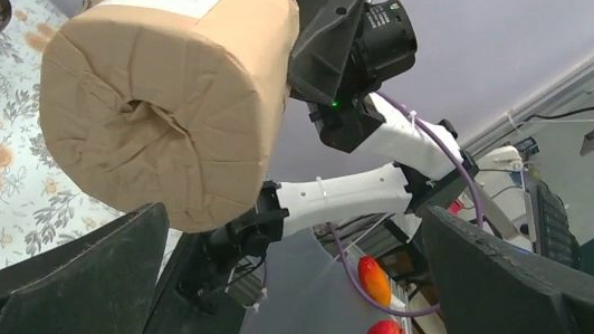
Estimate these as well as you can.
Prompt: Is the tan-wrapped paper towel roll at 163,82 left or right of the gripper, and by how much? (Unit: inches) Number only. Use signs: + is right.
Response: -2.0

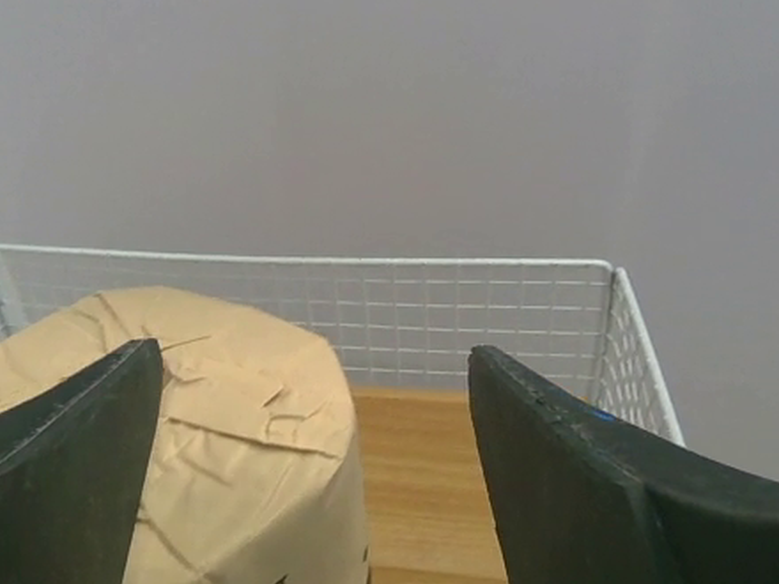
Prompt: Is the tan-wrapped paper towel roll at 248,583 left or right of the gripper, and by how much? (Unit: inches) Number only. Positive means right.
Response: -0.5

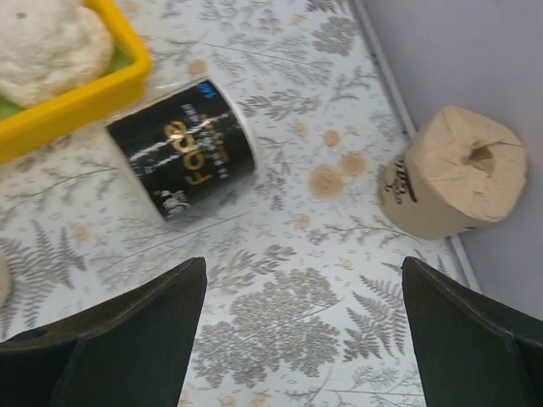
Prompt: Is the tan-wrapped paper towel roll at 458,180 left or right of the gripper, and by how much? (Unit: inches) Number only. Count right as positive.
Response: 5.2

